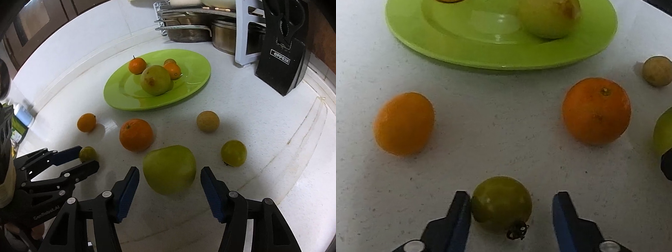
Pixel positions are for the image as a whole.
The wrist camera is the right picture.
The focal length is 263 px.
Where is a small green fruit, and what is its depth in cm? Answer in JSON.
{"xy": [501, 204], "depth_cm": 11.2}
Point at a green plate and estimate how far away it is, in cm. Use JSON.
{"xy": [446, 43], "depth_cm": 18.3}
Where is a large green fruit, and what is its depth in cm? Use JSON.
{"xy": [549, 8], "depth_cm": 17.3}
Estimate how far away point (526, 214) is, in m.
0.117
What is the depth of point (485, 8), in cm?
23.1
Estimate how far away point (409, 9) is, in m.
0.208
